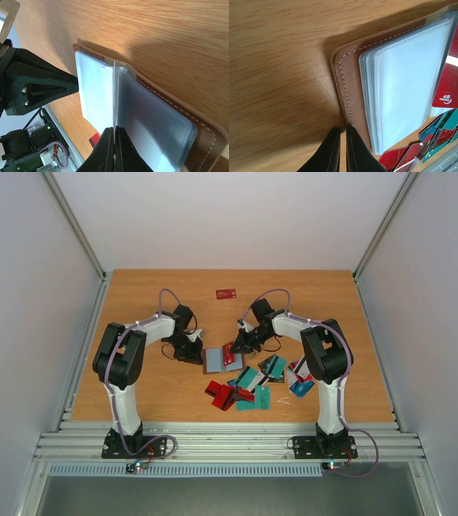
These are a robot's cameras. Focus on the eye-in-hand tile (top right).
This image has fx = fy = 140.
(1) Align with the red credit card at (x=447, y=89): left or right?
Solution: Right
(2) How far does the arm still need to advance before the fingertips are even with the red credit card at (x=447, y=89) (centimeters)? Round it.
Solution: 3 cm
